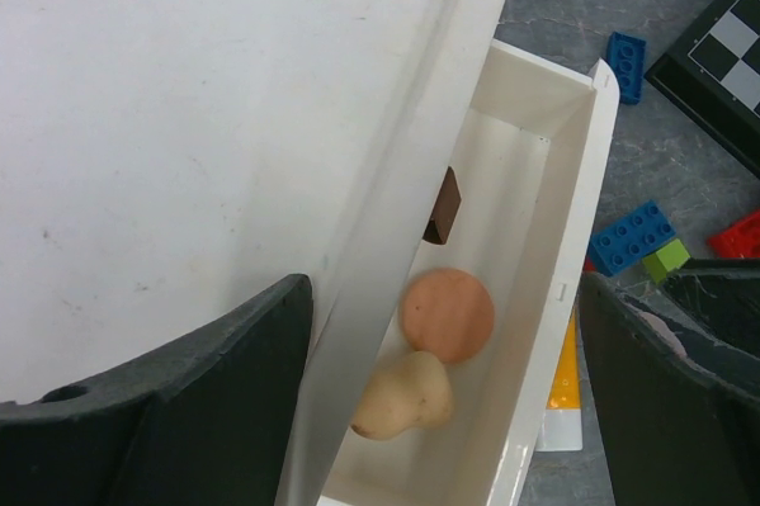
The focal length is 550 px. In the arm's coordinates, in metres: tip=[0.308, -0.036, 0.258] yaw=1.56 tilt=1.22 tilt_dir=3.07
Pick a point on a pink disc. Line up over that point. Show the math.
Pink disc: pixel (447, 315)
Spot straight below the gripper: (397, 350)
Offset right in the picture ~ 0.027 m
Offset up in the picture ~ 0.019 m
Picture right, in the arm's axes = (cos(yaw), sin(yaw)) = (cos(1.56), sin(1.56)) = (0.011, 1.000)
Picture up, in the arm's axes = (-sin(yaw), cos(yaw)) = (-1.000, 0.011)
Move = offset right * picture right + offset up * picture up = 0.027 * (0.011, 1.000) + 0.019 * (-1.000, 0.011) = (-0.019, 0.027) m
Target = tip + move = (0.308, -0.036) + (-0.019, 0.027) = (0.289, -0.009) m
Length of the move = sqrt((-0.019)**2 + 0.027**2) = 0.033 m
Lined up before the move (within 0.02 m)? 0.033 >= 0.02, so no
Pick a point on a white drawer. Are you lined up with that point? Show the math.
White drawer: pixel (510, 192)
Spot straight below the gripper: (397, 350)
Offset right in the picture ~ 0.070 m
Offset up in the picture ~ 0.099 m
Picture right, in the arm's axes = (cos(yaw), sin(yaw)) = (cos(1.56), sin(1.56)) = (0.011, 1.000)
Picture up, in the arm's axes = (-sin(yaw), cos(yaw)) = (-1.000, 0.011)
Move = offset right * picture right + offset up * picture up = 0.070 * (0.011, 1.000) + 0.099 * (-1.000, 0.011) = (-0.098, 0.071) m
Target = tip + move = (0.308, -0.036) + (-0.098, 0.071) = (0.210, 0.035) m
Length of the move = sqrt((-0.098)**2 + 0.071**2) = 0.121 m
Lined up (within 0.02 m)? 0.121 >= 0.02, so no
